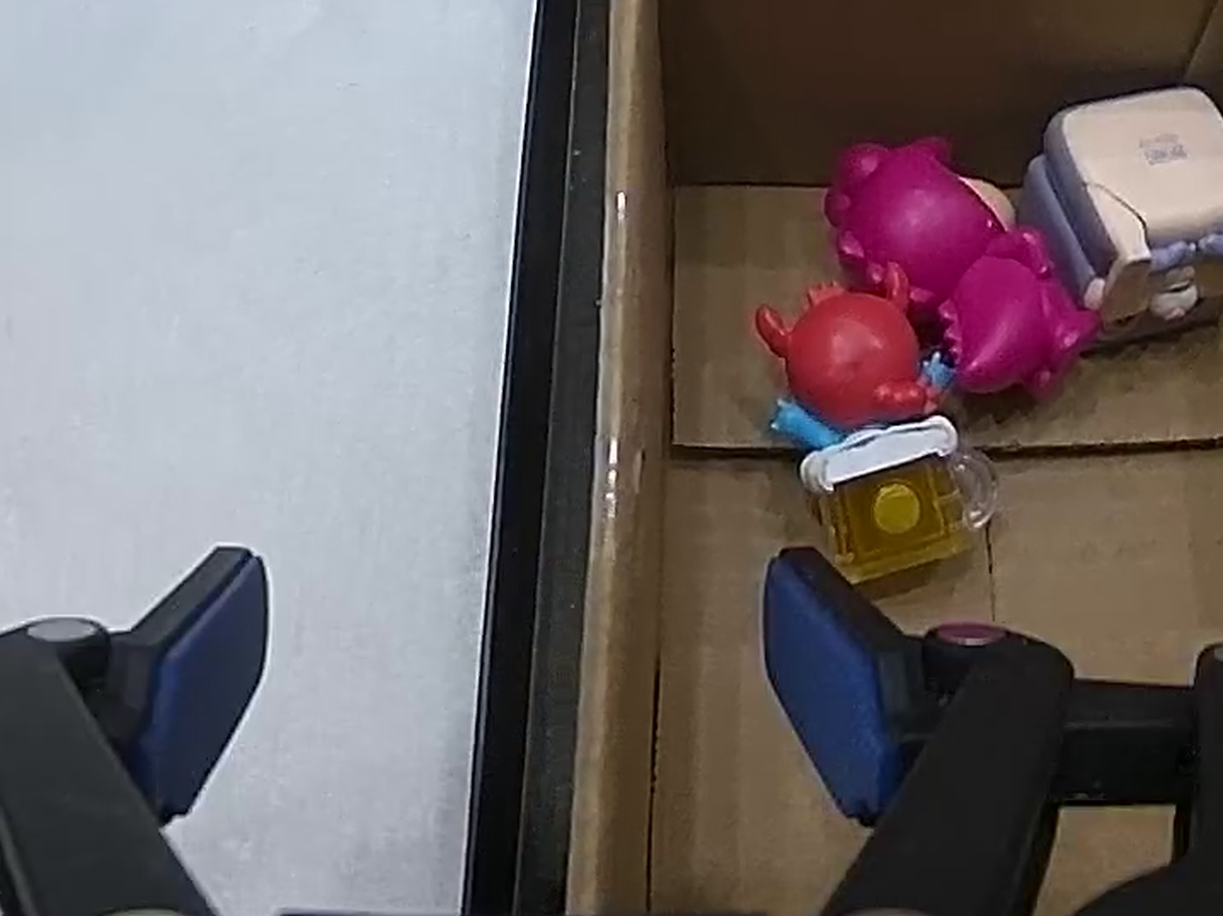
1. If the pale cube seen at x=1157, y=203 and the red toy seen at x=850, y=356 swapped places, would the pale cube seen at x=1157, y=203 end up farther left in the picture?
Yes.
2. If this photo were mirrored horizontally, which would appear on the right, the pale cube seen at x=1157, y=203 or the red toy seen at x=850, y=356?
The red toy.
